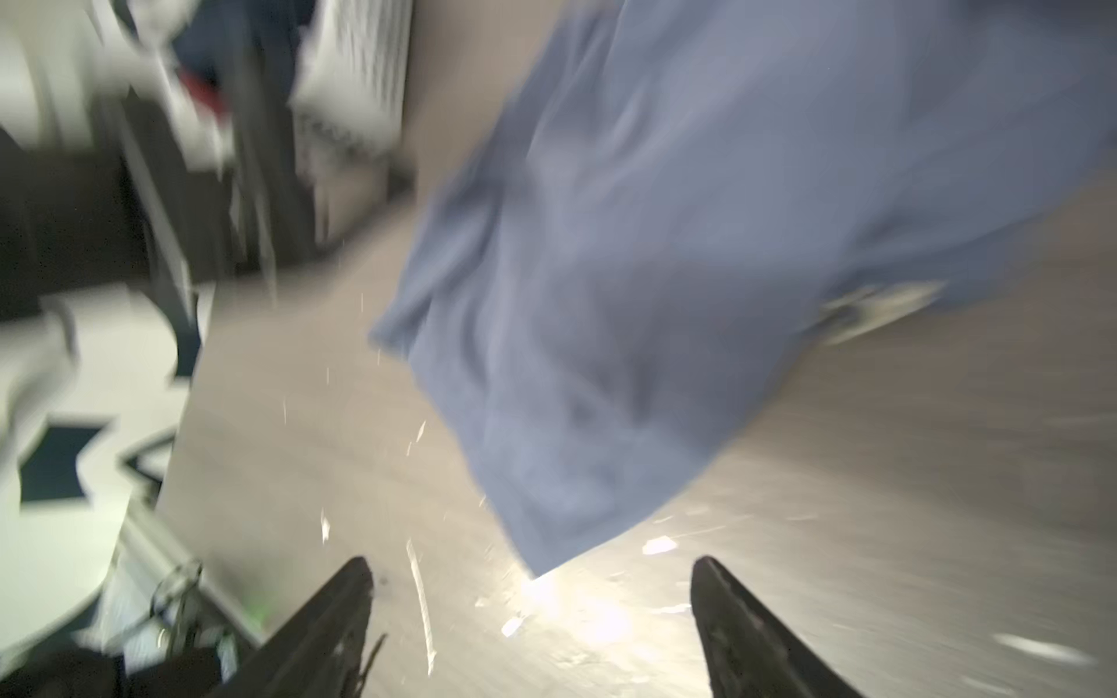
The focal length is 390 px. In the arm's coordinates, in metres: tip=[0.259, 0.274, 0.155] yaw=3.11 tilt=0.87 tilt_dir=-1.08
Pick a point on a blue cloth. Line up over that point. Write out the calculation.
Blue cloth: at (730, 161)
Where the gripper would land: (664, 511)
Error right in the picture ≈ 0.054 m
Error up in the picture ≈ 0.183 m
Picture right, in the arm's axes = (cos(yaw), sin(yaw)) = (cos(3.11), sin(3.11)) = (-1.000, 0.032)
Picture up, in the arm's axes = (-sin(yaw), cos(yaw)) = (-0.032, -1.000)
Move = error right × picture right + error up × picture up = 0.054 × (-1.000, 0.032) + 0.183 × (-0.032, -1.000) = (-0.060, -0.181) m
Target = tip + move = (0.259, 0.274) + (-0.060, -0.181) = (0.199, 0.093) m
Length of the move = √((-0.060)² + (-0.181)²) = 0.191 m
Already lined up (within 0.02 m)? 0.191 ≥ 0.02, so no
